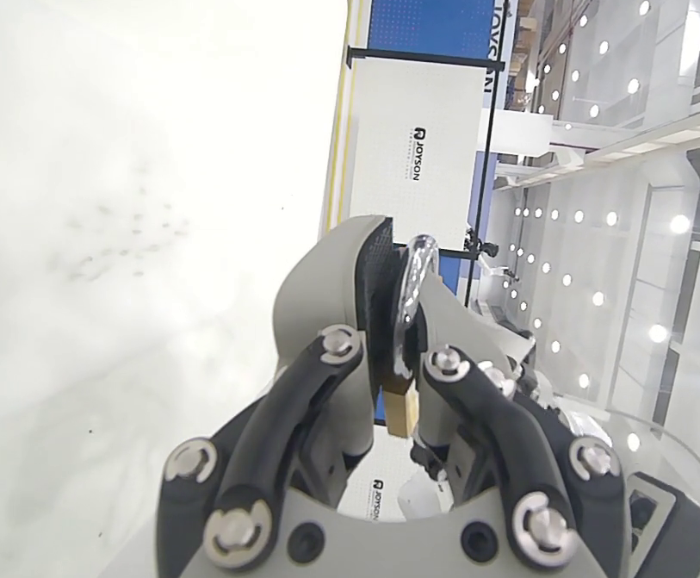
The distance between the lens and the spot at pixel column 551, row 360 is 10351 mm.
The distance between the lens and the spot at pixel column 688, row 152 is 7685 mm.
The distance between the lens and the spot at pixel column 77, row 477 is 291 mm.
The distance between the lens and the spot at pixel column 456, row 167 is 3034 mm.
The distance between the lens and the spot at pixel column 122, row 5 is 234 mm.
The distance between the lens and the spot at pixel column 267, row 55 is 411 mm.
